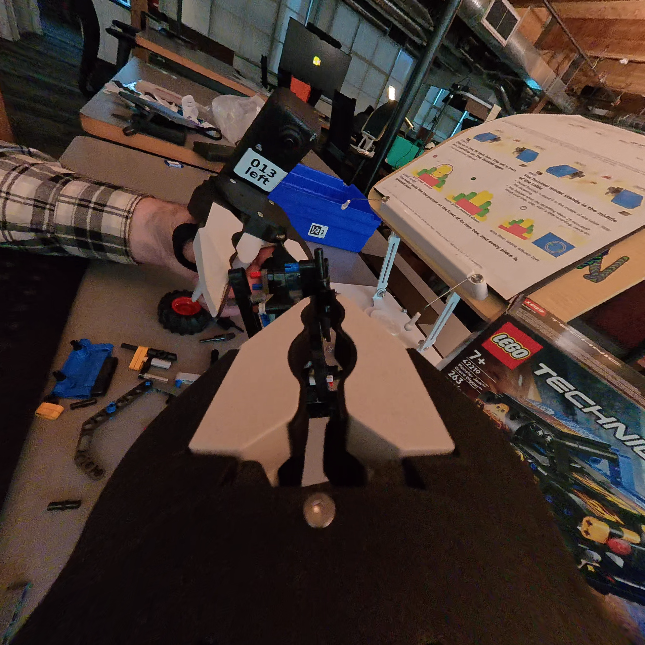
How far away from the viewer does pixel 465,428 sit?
7 centimeters.

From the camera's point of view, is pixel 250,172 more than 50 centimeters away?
No.

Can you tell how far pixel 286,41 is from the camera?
437 centimeters.

